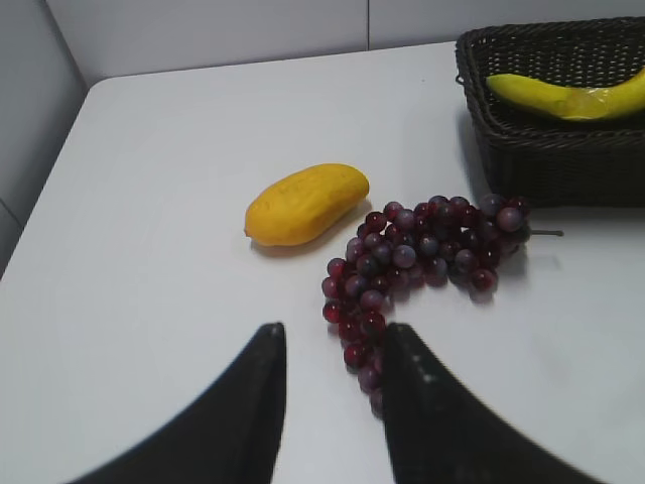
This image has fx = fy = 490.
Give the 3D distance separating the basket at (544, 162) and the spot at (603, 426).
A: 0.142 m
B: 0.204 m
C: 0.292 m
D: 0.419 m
B: 0.204 m

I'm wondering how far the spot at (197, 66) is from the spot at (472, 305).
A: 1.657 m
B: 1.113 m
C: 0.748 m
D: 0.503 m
D: 0.503 m

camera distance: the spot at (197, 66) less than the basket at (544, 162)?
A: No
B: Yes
A: No

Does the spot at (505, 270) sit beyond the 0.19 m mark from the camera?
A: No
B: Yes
B: Yes

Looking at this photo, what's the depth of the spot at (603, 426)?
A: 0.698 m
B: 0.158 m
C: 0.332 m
C: 0.332 m

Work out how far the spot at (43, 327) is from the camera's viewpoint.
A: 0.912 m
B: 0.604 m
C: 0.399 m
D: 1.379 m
C: 0.399 m

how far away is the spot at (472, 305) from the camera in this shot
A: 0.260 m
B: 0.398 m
B: 0.398 m

